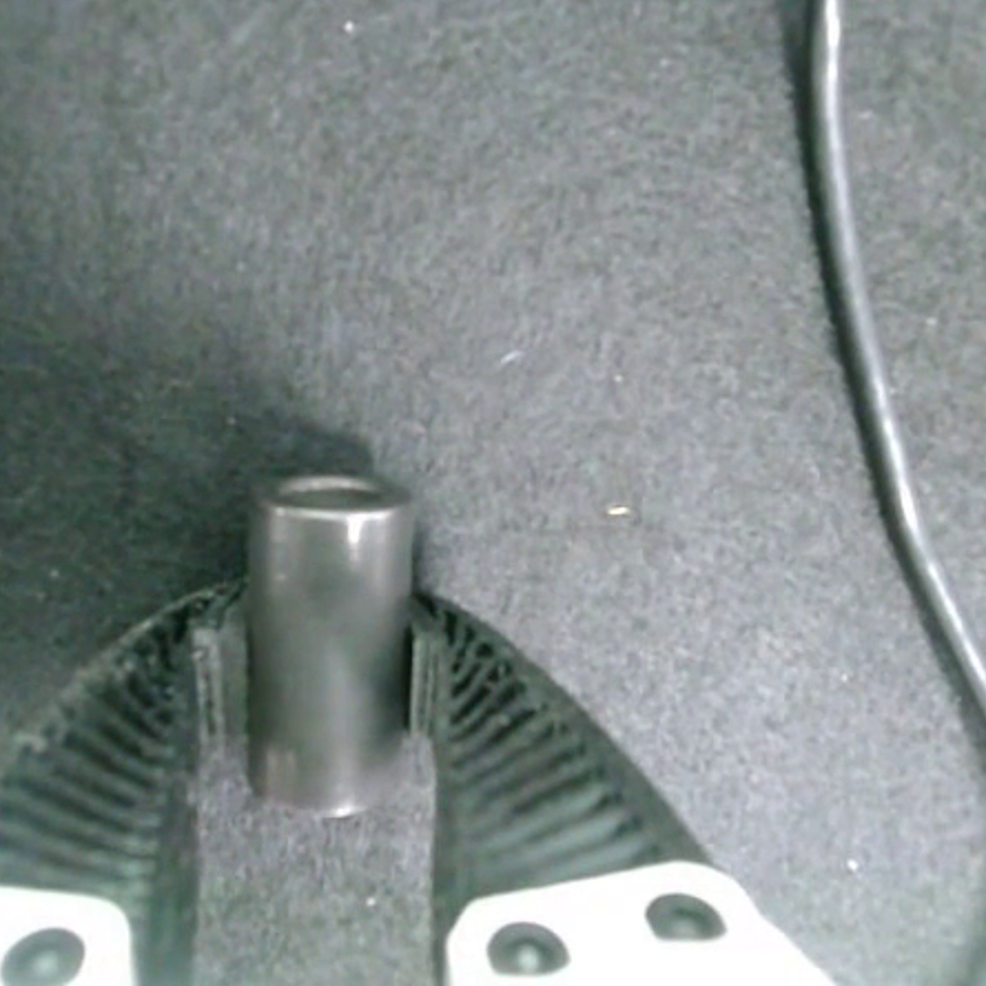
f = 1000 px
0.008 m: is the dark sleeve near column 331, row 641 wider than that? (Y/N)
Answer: Y.
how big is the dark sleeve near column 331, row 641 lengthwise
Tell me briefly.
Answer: At full length, the dark sleeve near column 331, row 641 measures close to 0.039 m.
